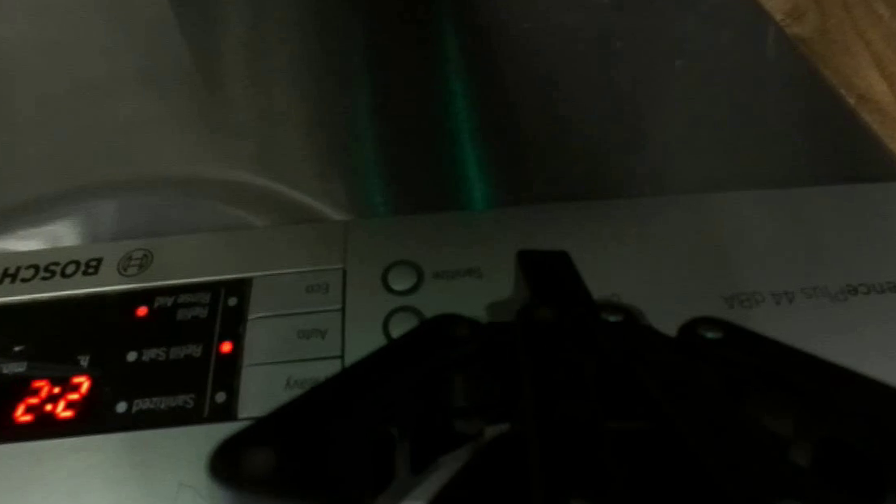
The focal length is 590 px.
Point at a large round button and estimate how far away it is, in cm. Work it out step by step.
Pixel: (402, 274)
Edges: (382, 278), (423, 278)
Apparent size = 423 - 382 = 41 px
Physical size: about 1.3 cm
Distance from the camera = focal length * physical size / apparent size = 590 * 1.3 / 41 = 18.7 cm
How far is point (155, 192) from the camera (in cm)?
24.3
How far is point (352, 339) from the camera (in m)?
0.175
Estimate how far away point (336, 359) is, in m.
0.171
